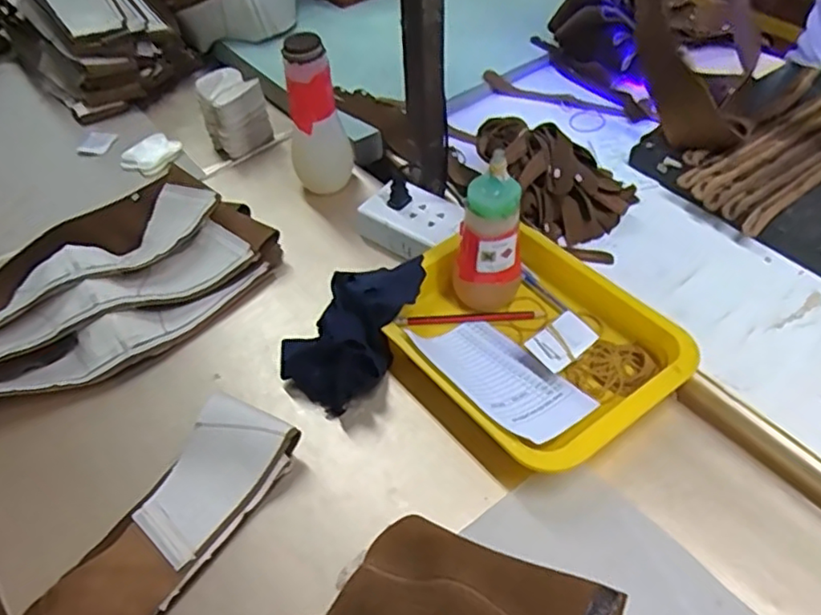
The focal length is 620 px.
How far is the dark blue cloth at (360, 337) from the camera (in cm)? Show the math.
Edges: (419, 257), (308, 400)
Physical size ≈ 17.0 cm
Size in pixels = √((419 - 308)² + (400 - 257)²) = 181 px
Distance from the camera = focal length · physical size / size in pixels = 620 · 17.0 / 181 = 58.2 cm
